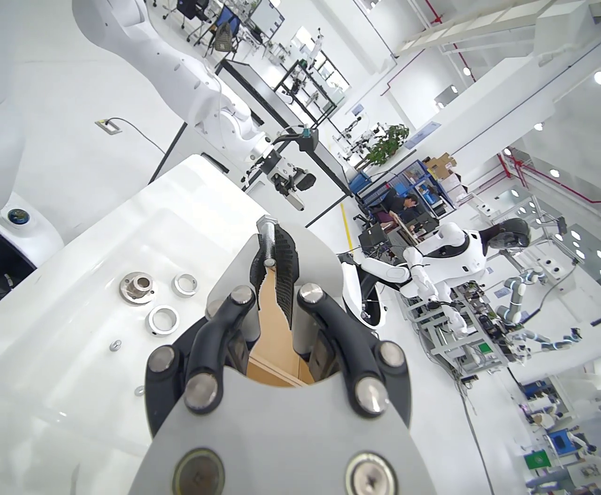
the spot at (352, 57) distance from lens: 5.254 metres
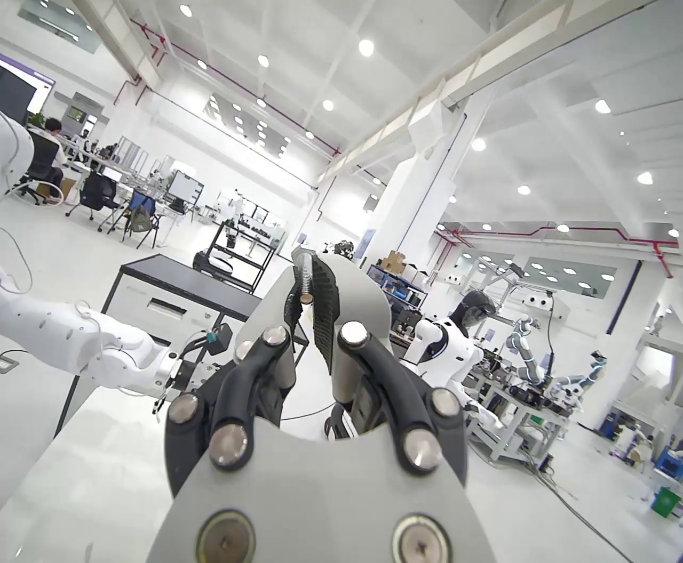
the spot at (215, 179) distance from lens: 6.710 metres
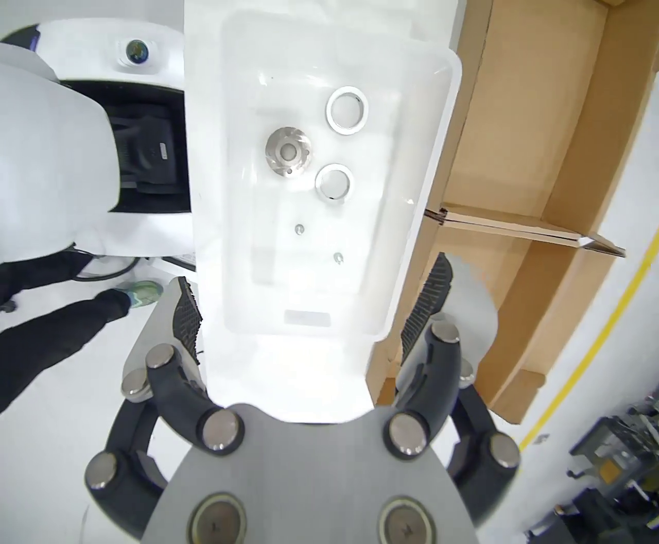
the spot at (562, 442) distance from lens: 1.845 metres
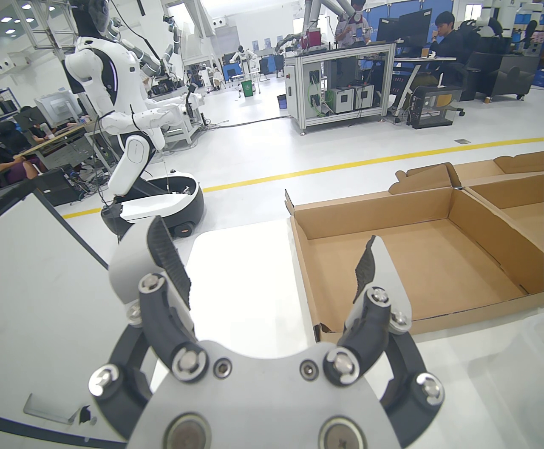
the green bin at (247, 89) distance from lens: 6.059 metres
